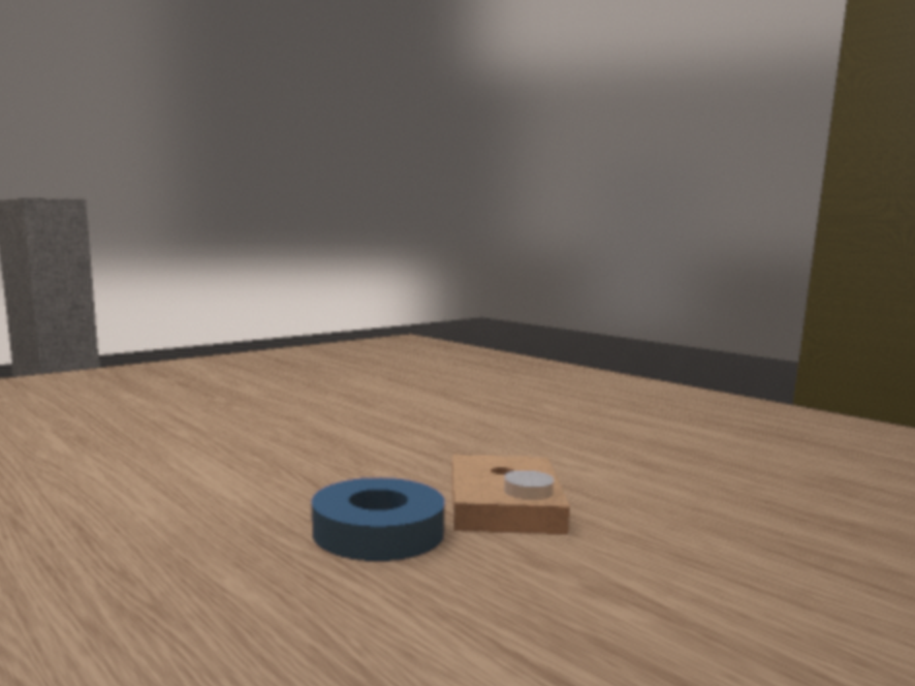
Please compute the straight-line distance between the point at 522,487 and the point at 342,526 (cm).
10.2
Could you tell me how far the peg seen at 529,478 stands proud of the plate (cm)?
0.8
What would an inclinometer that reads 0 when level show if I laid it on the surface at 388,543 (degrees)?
90
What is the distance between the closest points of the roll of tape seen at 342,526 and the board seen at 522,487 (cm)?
0.5
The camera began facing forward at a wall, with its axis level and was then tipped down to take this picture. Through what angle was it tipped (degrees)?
9
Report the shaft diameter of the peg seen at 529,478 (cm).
2.7
